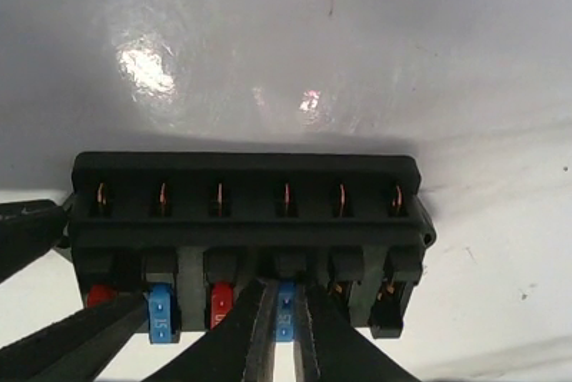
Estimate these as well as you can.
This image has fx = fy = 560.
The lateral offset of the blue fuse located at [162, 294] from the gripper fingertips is 3 cm left.
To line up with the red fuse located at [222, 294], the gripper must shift left.
